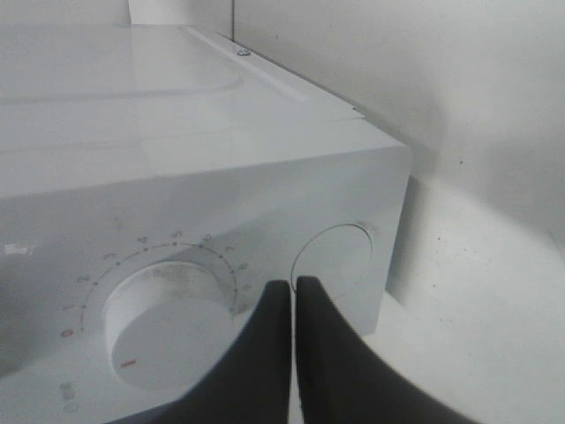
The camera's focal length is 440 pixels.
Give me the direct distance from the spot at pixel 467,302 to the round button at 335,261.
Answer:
Approx. 5.1cm
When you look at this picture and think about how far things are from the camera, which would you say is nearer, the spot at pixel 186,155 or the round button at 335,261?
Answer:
The spot at pixel 186,155
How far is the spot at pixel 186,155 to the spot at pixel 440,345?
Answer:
Approx. 12.3cm
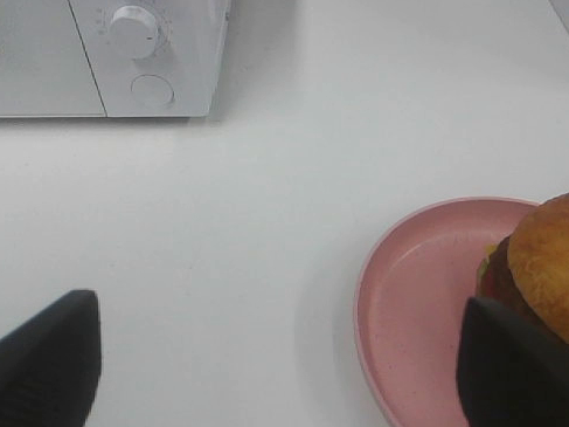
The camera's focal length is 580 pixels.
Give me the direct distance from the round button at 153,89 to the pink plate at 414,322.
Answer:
Approx. 28.6cm
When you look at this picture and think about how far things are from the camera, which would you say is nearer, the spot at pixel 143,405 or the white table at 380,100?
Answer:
The spot at pixel 143,405
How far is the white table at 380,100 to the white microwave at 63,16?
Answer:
Approx. 27.5cm
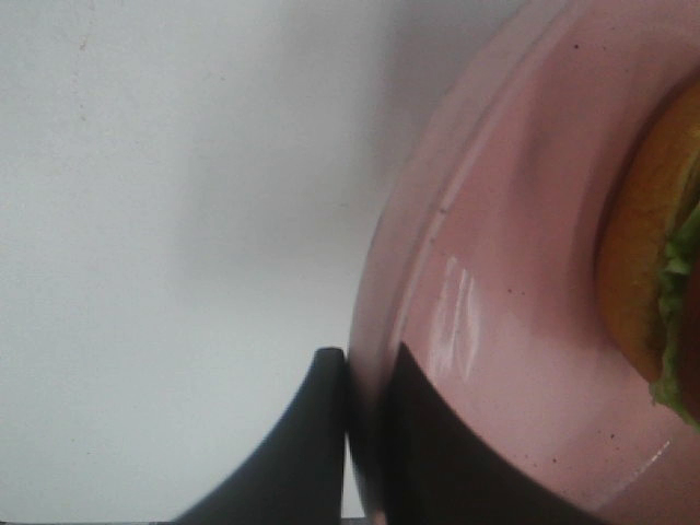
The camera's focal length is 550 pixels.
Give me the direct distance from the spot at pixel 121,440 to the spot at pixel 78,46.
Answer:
Approx. 13.9cm
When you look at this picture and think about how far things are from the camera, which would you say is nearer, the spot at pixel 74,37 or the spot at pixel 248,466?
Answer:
The spot at pixel 248,466
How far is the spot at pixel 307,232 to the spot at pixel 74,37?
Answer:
Approx. 9.3cm
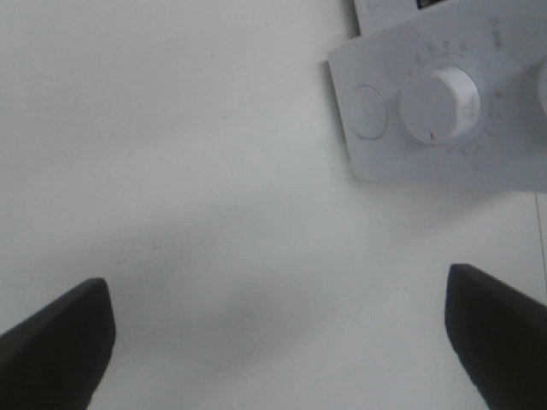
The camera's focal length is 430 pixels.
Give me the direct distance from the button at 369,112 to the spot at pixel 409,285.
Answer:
Approx. 17.5cm
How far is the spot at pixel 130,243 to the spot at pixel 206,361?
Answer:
Approx. 9.6cm
